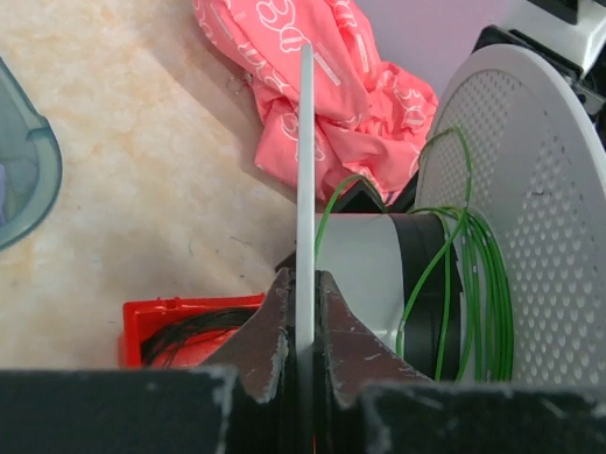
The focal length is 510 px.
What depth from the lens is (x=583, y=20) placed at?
25.6cm

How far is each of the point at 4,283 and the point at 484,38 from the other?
1.297ft

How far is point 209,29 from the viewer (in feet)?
1.815

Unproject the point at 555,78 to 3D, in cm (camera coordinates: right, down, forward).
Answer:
(6.4, -3.8, 12.5)

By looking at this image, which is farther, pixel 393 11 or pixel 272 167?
pixel 393 11

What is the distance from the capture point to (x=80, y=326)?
16.48 inches

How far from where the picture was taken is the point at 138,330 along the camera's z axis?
365mm

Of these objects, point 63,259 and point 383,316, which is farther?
point 63,259

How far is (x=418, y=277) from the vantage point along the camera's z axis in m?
0.155

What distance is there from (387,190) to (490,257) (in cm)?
42.5

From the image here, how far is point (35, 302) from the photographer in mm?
410

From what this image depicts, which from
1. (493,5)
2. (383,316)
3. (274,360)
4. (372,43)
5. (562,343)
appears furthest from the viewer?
(493,5)

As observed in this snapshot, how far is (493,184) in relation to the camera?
15.8cm

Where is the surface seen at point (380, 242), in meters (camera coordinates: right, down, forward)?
(0.025, 0.005, 0.165)

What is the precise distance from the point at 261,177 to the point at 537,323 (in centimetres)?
46.8

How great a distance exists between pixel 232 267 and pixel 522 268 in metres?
0.397

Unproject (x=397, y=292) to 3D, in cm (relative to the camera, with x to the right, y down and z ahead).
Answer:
(2.9, 2.0, 15.3)

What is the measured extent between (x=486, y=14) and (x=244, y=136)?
1.290ft

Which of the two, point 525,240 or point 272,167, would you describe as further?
point 272,167

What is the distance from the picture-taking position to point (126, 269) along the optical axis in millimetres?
457

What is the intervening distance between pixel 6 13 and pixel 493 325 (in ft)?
1.853

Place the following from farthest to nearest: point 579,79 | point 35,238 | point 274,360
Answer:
point 35,238
point 579,79
point 274,360

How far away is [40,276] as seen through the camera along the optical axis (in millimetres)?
420
